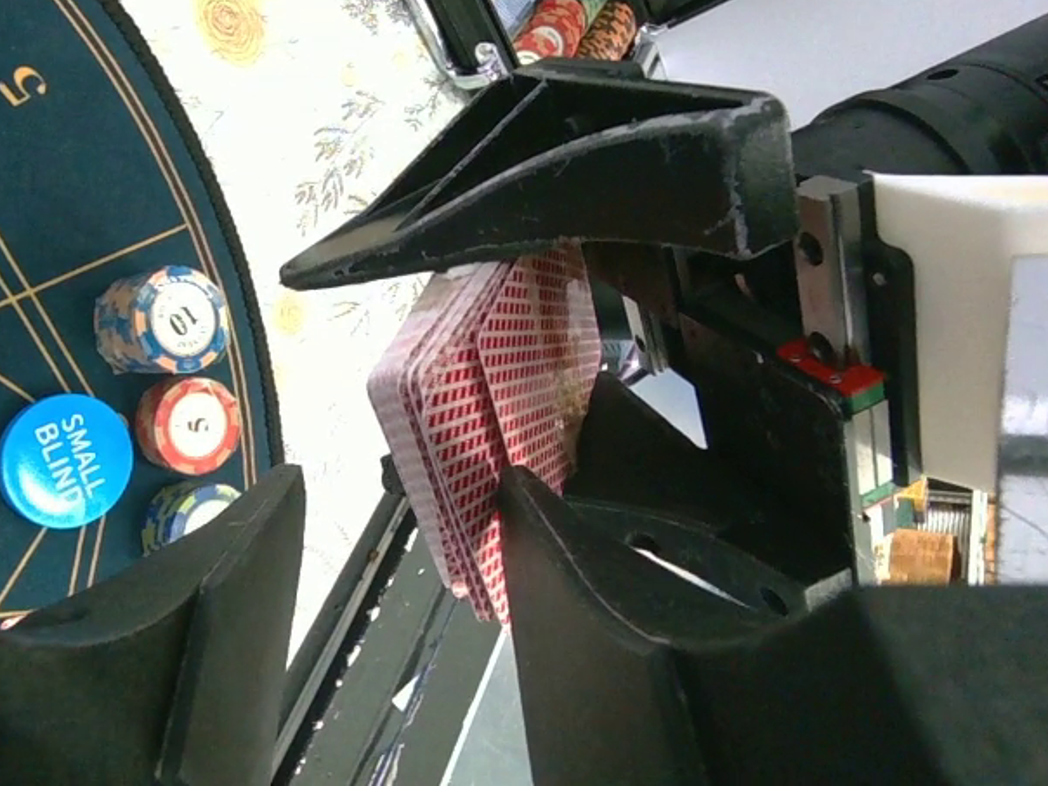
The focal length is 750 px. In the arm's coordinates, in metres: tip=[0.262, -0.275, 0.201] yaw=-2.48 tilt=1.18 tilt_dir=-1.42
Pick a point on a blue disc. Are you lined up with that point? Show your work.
Blue disc: at (66, 451)
Where the gripper would land if it went straight down: (403, 471)
Gap right in the image ≈ 0.016 m, ignoring height (the point only appears left of the landing spot because of the viewpoint)
Gap up in the image ≈ -0.001 m
Image right, in the arm's axes = (cos(yaw), sin(yaw)) = (cos(-2.48), sin(-2.48)) = (-0.789, -0.614)
Image up, in the arm's axes = (-sin(yaw), cos(yaw)) = (0.614, -0.789)
Move = gap right · image right + gap up · image up = 0.016 · (-0.789, -0.614) + (-0.001) · (0.614, -0.789) = (-0.013, -0.009) m
New position = tip + move = (0.262, -0.275) + (-0.013, -0.009) = (0.249, -0.284) m
Length of the move = √((-0.013)² + (-0.009)²) = 0.016 m
Lined up (within 0.02 m)? 0.016 < 0.02, so yes
